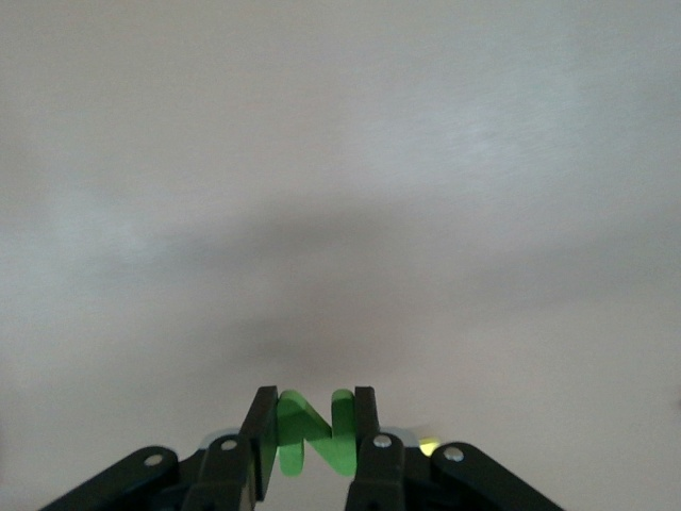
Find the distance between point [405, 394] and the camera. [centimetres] 28.4 centimeters
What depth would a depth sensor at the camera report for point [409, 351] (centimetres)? 27.8 centimeters
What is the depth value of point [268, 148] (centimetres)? 26.4 centimeters
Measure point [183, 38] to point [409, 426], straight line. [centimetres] 29.6 centimeters
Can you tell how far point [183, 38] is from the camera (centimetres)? 25.7 centimeters
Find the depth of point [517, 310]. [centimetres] 26.6 centimeters
